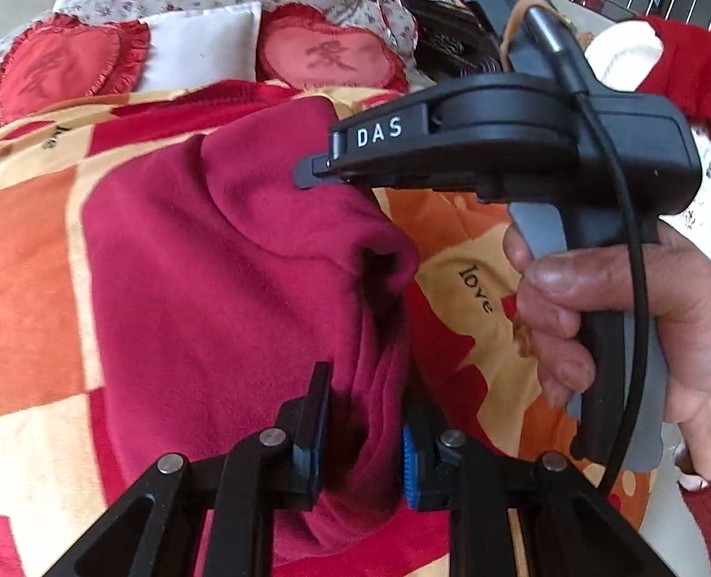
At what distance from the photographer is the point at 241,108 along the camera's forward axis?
0.353 m

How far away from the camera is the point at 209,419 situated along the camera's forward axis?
11.9 centimetres

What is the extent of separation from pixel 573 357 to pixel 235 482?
0.104 meters

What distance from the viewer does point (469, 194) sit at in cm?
49.9

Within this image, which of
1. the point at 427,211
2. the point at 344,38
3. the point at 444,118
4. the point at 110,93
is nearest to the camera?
the point at 444,118

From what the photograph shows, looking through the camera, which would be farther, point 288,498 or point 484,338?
point 484,338

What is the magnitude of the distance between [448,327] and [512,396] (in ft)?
0.275

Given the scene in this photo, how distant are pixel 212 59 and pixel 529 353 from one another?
0.782 metres

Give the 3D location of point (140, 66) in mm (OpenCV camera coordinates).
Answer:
(-442, -455, 471)

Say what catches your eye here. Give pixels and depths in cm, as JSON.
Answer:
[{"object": "heart cushions", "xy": [328, 52], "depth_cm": 69.0}]

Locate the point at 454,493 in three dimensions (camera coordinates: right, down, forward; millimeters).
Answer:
(24, 49, 67)

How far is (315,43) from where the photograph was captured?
685 millimetres

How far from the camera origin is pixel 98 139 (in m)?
0.271

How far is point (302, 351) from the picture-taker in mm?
129

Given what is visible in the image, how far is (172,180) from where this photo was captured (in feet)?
0.535

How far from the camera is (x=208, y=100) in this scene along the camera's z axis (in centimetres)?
37.0

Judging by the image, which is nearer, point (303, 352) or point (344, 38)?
point (303, 352)

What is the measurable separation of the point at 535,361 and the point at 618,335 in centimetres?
21.3
